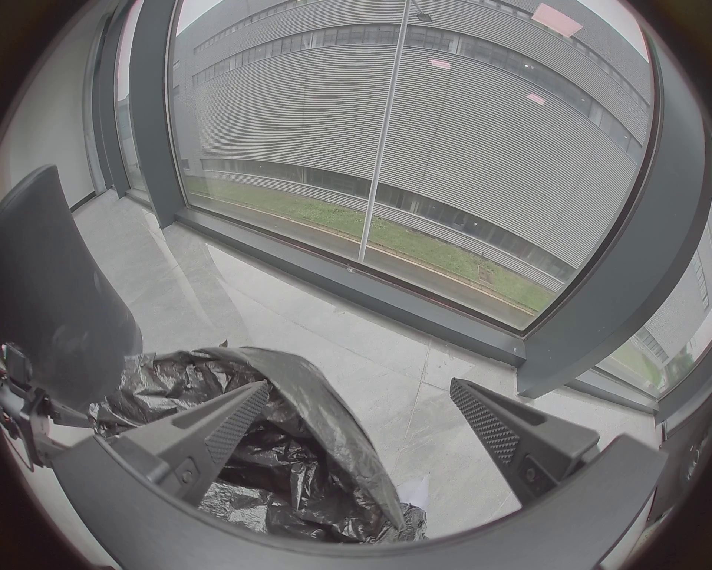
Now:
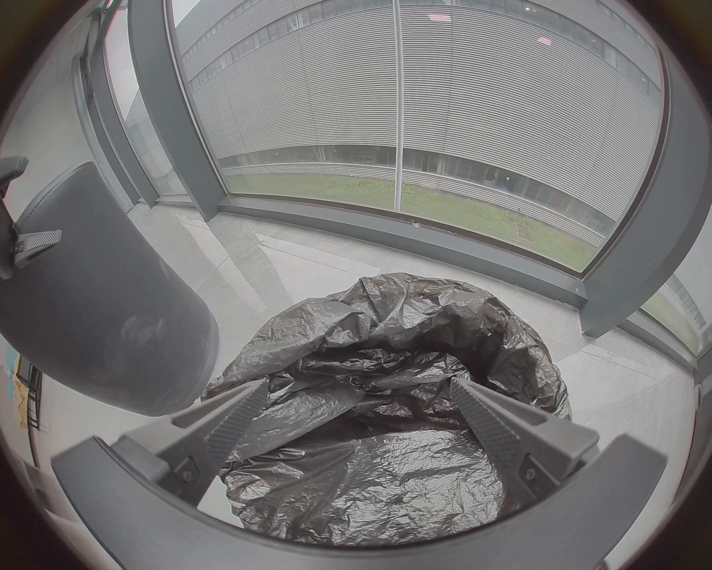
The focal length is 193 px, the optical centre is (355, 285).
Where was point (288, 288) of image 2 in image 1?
[212, 318]
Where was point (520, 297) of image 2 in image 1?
[449, 354]
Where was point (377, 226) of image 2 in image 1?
[313, 266]
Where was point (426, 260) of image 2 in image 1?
[356, 308]
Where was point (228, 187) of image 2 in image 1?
[188, 198]
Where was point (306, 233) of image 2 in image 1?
[245, 261]
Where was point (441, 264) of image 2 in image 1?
[371, 314]
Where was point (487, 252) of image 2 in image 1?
[420, 306]
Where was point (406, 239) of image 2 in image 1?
[338, 284]
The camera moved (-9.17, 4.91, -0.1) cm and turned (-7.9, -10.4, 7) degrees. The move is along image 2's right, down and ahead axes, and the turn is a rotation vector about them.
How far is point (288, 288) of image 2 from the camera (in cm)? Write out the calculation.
Same point in image 1: (212, 318)
Lens distortion: too large to triangulate
Estimated depth: about 46.0 cm
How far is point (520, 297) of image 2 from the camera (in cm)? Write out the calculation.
Same point in image 1: (449, 354)
Lens distortion: too large to triangulate
Estimated depth: about 39.7 cm
